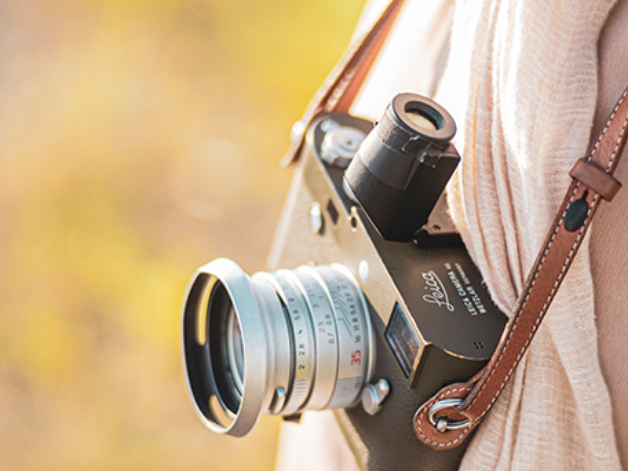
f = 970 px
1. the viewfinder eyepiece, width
Around 1.2 inches, I'd say.
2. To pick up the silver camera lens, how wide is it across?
About 2.5 inches.
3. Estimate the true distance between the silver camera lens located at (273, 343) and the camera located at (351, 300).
Roughly 1.2 inches in a straight line.
